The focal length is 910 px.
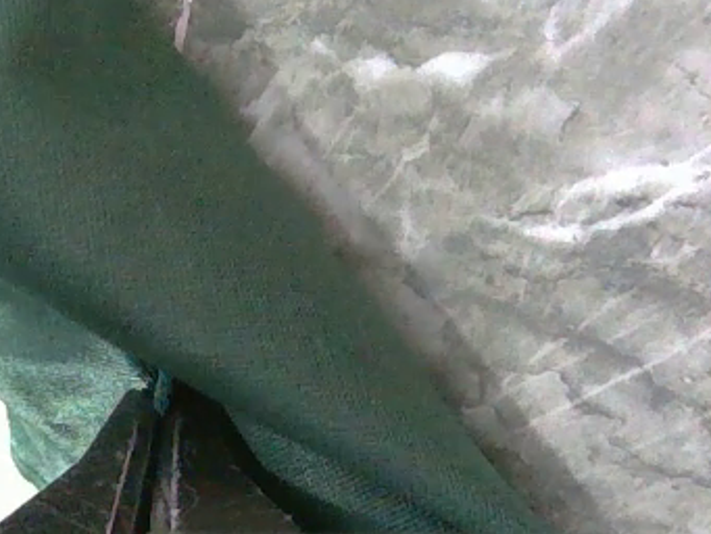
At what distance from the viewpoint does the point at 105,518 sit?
8.6 centimetres

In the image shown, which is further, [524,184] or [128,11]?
[128,11]

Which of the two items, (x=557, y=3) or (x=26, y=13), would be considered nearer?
(x=557, y=3)

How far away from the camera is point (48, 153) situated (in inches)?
4.33

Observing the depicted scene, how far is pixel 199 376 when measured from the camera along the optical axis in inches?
4.37

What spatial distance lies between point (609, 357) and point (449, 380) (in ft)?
0.072

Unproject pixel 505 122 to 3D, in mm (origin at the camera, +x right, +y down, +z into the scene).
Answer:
(15, -15, 100)

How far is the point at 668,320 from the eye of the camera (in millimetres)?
97

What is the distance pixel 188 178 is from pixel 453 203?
3.3 cm

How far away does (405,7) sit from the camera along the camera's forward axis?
103mm

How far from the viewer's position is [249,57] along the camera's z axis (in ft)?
0.396

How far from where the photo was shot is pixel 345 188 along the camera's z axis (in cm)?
11.7

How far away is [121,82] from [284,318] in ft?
0.125

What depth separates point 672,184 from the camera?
0.092 m

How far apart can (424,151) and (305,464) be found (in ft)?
0.136

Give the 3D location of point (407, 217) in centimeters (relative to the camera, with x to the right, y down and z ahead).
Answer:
(0.6, -0.6, 11.3)

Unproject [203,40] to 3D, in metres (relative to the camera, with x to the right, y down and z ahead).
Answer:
(-0.021, -0.031, 0.125)

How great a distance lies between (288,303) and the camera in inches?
4.42

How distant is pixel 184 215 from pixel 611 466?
5.8cm

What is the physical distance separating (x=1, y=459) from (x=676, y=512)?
17.2 cm
